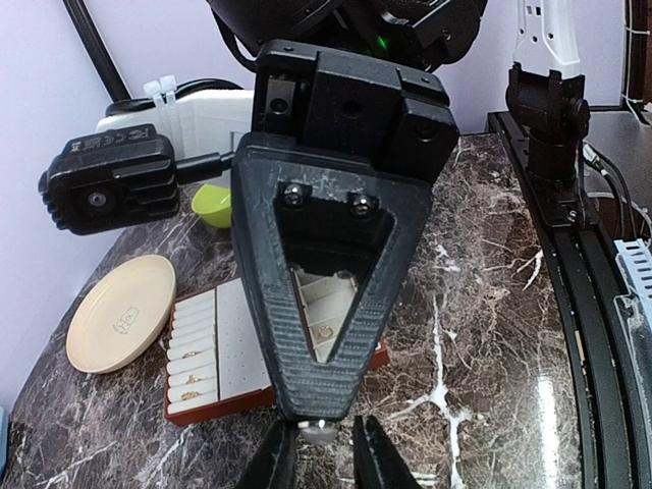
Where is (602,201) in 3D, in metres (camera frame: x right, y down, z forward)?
(0.342, -0.054, 0.320)

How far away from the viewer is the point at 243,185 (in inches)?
3.99

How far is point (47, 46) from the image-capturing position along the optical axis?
46.7 cm

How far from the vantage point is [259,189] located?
3.98 inches

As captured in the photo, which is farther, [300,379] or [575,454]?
[575,454]

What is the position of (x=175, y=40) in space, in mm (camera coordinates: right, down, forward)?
(-276, -400, 562)

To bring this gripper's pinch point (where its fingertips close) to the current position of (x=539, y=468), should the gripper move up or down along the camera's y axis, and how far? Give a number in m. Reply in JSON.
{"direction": "down", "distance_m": 0.101}

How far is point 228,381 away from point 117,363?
0.530 feet

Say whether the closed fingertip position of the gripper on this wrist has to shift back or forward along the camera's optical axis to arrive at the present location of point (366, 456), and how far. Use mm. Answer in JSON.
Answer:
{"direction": "back", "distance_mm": 19}

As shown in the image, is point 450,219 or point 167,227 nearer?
point 450,219

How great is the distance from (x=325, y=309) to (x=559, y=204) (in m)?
0.29

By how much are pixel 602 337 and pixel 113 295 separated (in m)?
0.60

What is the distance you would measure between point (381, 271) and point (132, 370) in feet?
1.25

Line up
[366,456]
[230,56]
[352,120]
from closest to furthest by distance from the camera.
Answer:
[366,456] < [352,120] < [230,56]

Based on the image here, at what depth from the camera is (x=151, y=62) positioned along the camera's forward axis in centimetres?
60.4

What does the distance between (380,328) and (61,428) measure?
458 mm

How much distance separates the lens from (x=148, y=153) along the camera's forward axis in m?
0.11

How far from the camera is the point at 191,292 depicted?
1.411 ft

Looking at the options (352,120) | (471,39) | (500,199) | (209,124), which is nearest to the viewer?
(352,120)

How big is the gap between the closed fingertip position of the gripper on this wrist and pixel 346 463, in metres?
0.18

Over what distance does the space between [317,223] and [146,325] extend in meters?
0.38

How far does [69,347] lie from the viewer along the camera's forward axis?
15.09 inches

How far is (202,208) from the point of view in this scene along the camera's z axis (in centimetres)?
49.7

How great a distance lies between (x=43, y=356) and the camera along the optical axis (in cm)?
43.1

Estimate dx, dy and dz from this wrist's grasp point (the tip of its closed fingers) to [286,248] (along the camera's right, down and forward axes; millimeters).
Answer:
(-13, -53, 26)

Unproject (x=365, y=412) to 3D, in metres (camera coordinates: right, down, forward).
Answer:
(0.038, 0.133, 0.257)

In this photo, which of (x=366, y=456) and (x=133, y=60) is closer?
(x=366, y=456)
